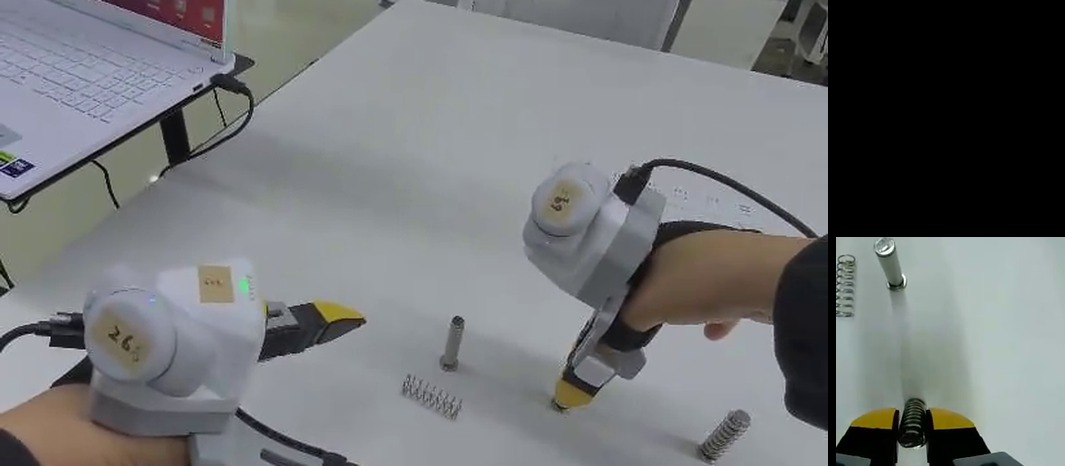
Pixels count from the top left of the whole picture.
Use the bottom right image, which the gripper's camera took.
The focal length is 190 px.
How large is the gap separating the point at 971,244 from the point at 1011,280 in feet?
0.156

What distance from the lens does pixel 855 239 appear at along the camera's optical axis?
13.1 centimetres

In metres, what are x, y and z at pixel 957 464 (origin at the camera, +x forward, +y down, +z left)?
(0.061, 0.042, -0.005)

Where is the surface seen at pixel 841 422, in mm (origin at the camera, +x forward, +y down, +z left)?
(131, 62, 86)

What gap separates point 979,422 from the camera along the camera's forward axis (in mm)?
150

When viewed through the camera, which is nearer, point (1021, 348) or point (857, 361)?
point (857, 361)

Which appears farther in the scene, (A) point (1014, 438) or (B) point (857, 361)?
(A) point (1014, 438)

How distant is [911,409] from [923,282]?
9.7cm

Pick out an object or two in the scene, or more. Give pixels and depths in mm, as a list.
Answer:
- spring (914, 423): 102 mm

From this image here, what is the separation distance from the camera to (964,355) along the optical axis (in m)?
0.147

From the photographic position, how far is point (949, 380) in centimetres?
14.6

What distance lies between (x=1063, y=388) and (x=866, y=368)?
7.29 inches

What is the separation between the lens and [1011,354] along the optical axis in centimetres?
15.4

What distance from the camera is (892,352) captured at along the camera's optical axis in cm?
13.8

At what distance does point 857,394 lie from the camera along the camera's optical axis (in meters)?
0.134

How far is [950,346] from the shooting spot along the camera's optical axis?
5.73 inches

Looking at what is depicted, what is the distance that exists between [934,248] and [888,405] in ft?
0.445
